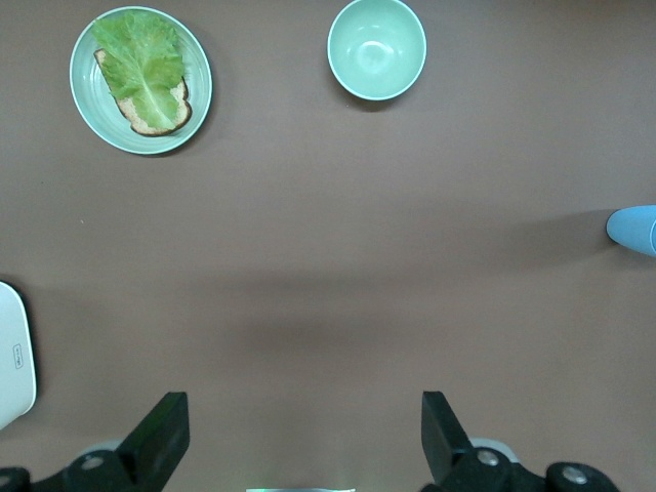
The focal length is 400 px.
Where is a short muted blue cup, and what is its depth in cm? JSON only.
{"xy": [629, 226], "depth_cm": 59.0}
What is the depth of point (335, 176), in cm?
61.6
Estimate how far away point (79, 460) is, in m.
0.103
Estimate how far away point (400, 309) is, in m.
0.655
